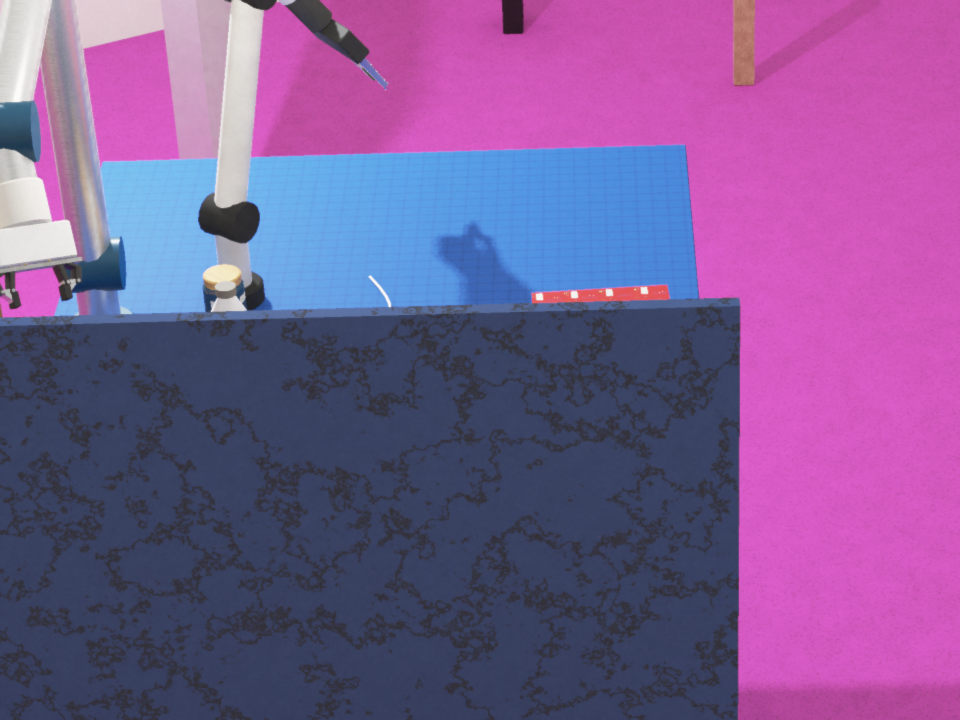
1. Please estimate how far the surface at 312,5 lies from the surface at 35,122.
About 0.79 meters
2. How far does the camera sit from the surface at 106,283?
About 3.96 meters
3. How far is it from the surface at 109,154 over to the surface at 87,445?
About 3.54 meters
